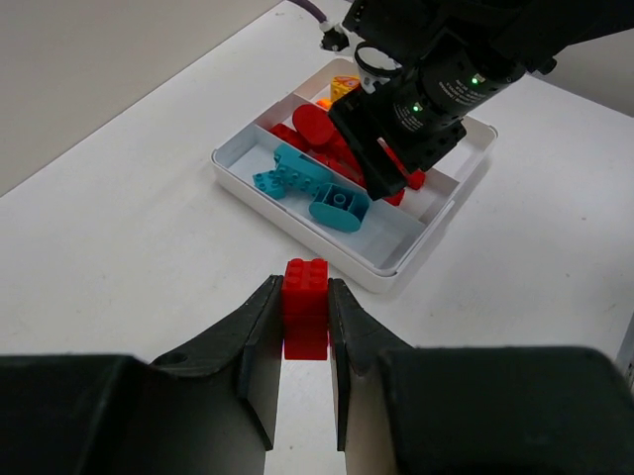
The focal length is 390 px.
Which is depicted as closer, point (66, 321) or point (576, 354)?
point (576, 354)

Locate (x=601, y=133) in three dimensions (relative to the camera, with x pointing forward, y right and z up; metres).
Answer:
(0.552, 0.406, 0.159)

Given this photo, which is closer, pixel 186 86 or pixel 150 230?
pixel 150 230

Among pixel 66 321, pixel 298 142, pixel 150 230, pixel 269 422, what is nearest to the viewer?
pixel 269 422

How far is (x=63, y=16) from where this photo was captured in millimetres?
434

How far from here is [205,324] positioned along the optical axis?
16.16 inches

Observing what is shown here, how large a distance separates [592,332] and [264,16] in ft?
2.279

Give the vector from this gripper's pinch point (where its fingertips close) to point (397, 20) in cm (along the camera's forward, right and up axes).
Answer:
(9.7, 5.6, 15.9)

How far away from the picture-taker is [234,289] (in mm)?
430

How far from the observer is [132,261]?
1.463 feet

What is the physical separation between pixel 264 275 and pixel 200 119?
0.887 feet

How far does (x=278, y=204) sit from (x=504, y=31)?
27.7 cm

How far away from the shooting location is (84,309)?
41.8 cm

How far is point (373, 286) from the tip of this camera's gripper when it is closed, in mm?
277

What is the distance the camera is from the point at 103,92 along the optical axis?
1.713ft

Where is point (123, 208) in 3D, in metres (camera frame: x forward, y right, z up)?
(0.482, -0.246, 0.043)

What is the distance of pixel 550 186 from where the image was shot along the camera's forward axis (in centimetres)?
50.4

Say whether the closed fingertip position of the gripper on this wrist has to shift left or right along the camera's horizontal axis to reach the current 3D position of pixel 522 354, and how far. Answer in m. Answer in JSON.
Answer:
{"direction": "right", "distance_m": 0.023}

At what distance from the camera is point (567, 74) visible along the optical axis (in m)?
0.612

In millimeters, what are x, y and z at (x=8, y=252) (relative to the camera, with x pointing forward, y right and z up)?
(450, -366, -12)

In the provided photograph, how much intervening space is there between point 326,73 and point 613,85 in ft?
1.439

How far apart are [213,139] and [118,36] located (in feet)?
0.565

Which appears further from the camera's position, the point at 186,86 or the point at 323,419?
the point at 186,86

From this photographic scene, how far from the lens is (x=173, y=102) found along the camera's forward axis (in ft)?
1.886

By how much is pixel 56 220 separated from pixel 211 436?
0.517 meters

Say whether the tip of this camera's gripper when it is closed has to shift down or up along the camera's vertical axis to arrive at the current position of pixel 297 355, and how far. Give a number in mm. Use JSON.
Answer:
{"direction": "down", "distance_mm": 25}

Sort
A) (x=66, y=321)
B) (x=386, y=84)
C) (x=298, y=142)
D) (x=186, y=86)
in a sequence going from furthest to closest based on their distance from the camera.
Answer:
(x=186, y=86), (x=298, y=142), (x=66, y=321), (x=386, y=84)
